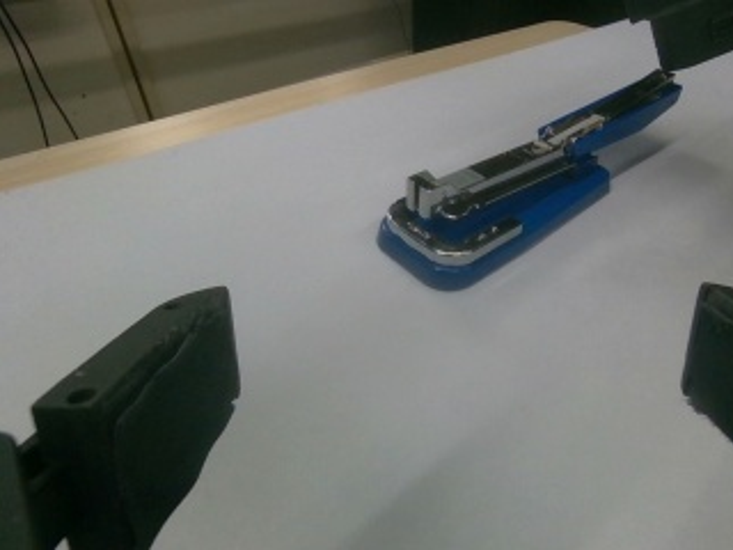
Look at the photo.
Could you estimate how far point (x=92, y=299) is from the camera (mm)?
Around 228 millimeters.
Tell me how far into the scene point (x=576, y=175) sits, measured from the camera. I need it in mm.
Around 260 millimeters.
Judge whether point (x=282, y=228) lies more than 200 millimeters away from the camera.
Yes.
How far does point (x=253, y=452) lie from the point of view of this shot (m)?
Around 0.167 meters.
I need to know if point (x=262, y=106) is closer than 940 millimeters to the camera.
Yes.
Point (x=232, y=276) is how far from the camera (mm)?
Around 234 millimeters.
